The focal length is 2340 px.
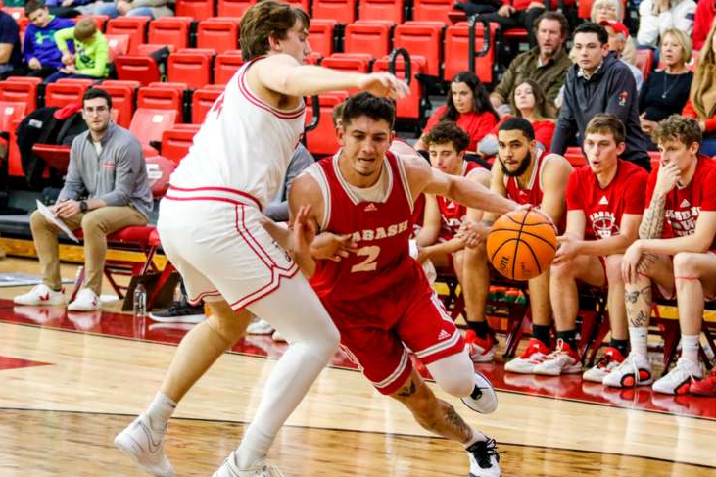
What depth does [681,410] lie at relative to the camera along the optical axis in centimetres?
1064

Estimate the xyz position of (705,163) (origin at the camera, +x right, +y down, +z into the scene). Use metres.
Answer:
(1.72, -0.37, 11.58)

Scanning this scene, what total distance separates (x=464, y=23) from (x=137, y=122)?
2982 mm

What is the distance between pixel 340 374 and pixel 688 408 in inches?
80.0

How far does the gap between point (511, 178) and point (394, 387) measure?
5.05m

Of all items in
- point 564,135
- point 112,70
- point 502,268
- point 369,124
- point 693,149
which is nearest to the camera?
point 369,124

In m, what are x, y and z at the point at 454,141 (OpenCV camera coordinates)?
(0.51, -0.51, 12.41)

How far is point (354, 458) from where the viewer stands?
834 centimetres

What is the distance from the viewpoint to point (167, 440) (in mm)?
8705

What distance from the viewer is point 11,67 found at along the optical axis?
2458 centimetres

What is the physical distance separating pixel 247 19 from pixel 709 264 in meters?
4.75

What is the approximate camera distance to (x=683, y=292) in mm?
11401

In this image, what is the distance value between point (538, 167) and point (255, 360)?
6.05ft

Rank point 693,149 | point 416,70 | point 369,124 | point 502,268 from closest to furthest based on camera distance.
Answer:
point 369,124, point 502,268, point 693,149, point 416,70

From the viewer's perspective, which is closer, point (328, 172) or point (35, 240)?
point (328, 172)

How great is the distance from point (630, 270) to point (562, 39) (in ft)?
16.2

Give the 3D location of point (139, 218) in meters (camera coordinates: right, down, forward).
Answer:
(-1.51, -0.14, 16.16)

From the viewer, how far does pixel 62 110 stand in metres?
20.0

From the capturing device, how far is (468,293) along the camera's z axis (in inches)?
514

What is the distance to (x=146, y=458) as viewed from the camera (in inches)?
292

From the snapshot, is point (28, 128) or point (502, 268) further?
point (28, 128)

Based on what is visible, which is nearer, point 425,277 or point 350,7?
point 425,277

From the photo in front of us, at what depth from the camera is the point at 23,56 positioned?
24.9 metres
